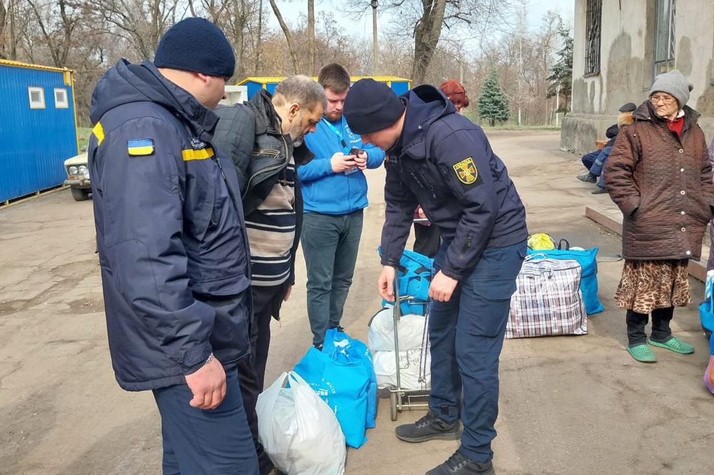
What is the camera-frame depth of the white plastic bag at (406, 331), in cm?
374.8
